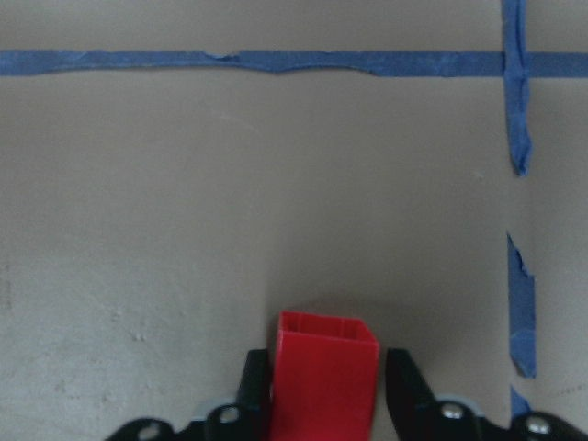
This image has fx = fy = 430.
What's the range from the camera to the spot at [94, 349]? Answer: 159 mm
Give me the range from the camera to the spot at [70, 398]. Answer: 159 mm
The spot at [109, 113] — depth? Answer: 160 mm
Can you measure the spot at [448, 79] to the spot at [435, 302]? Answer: 85 mm
